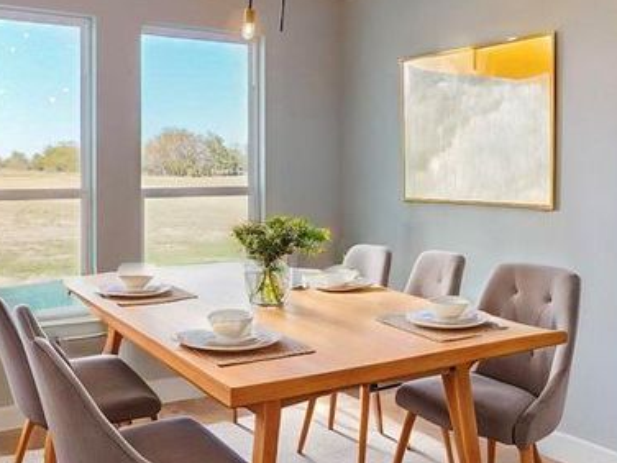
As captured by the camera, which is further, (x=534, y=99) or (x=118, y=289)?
(x=534, y=99)

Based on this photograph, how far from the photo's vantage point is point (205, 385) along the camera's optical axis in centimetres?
183

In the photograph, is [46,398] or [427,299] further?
[427,299]

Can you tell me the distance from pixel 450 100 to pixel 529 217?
82 centimetres

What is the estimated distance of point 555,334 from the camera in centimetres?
236

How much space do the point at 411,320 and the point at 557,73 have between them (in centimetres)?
165

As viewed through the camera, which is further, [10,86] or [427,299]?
[10,86]

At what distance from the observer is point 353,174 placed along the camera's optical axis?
4795mm

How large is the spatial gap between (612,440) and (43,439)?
105 inches

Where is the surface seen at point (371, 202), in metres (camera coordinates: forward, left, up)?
(4.65, -0.40, 0.20)

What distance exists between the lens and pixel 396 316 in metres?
2.52

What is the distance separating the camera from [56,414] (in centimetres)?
181

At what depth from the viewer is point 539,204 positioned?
138 inches

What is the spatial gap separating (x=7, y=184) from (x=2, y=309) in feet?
5.56

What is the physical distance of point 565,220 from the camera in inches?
134

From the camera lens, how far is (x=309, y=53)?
467 cm

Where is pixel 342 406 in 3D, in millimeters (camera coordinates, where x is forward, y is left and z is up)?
(4060, -170, -961)

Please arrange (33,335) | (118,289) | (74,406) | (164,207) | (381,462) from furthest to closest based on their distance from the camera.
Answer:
(164,207) > (381,462) > (118,289) > (33,335) > (74,406)

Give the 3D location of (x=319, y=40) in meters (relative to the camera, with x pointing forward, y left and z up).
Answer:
(4.71, -0.06, 1.32)

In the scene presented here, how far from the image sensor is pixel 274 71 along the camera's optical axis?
4529mm

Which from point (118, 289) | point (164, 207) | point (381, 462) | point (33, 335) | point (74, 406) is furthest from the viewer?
point (164, 207)

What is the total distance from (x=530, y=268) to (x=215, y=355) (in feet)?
4.74

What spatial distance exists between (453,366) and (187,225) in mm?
2460
